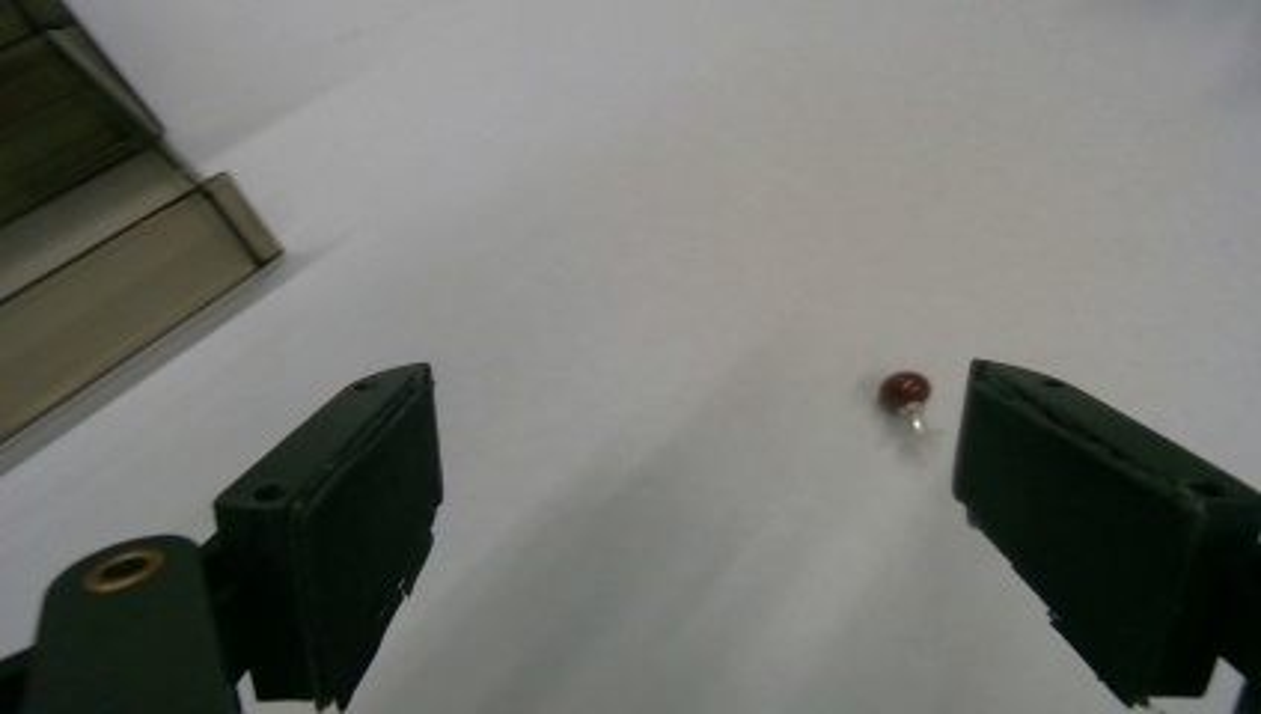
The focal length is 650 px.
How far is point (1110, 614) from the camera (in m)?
0.070
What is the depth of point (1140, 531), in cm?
6.5
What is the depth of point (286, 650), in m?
0.064
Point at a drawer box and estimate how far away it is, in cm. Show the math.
Position in the image: (105, 281)
Edges: (71, 262), (132, 356)
Size in the image = sqrt((132 - 71)^2 + (356 - 262)^2) = 112 px
True size: about 2.5 cm
Depth = focal length * true size / size in the image = 650 * 2.5 / 112 = 14.5 cm
